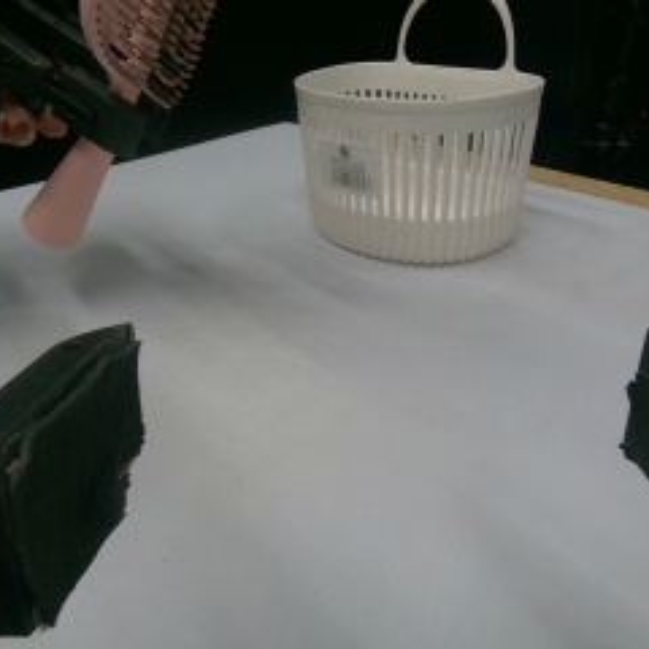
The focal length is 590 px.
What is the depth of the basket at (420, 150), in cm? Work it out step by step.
Physical span: about 14.1 cm
Edges: (301, 132), (534, 132)
Span in pixels = 534 - 301 = 233 px
Depth = focal length * physical span / span in pixels = 590 * 14.1 / 233 = 35.7 cm
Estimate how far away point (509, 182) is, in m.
0.35
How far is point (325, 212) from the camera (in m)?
0.39
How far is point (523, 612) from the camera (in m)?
0.17
